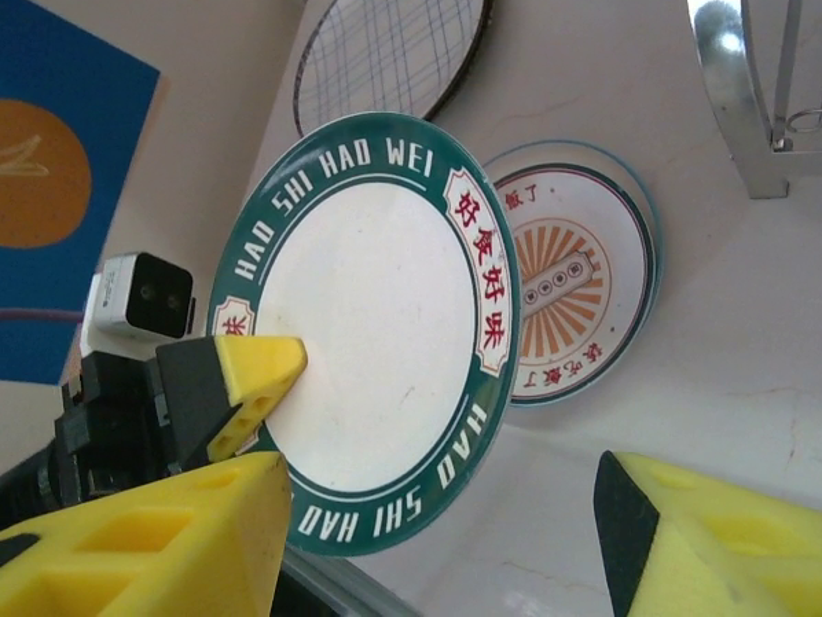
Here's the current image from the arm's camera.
**Question:** Work out how far left or right the sunburst plate at (583, 282) is from the claw. Report lengths in inches. Positive means left.
**Answer:** -4.0

**Question:** How far away along the pointing direction is the sunburst plate at (583, 282) from the gripper fingertips, in inches?
**Answer:** 11.0

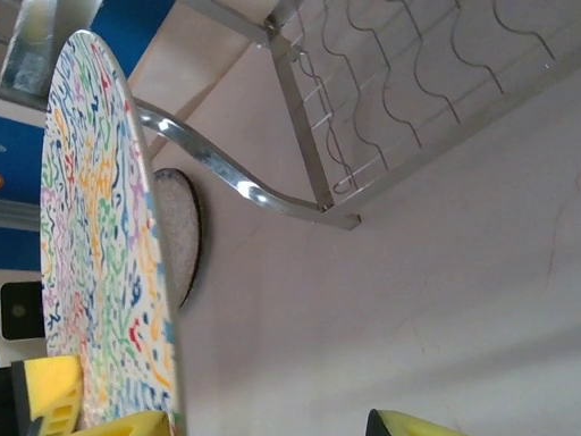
**Question:** Work out how far left or right the floral plate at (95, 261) is from the claw. Report lengths in inches. Use signs: + is left.
**Answer:** 2.9

**Question:** How far away along the pointing direction is the floral plate from the gripper fingertips, in inches?
**Answer:** 4.1

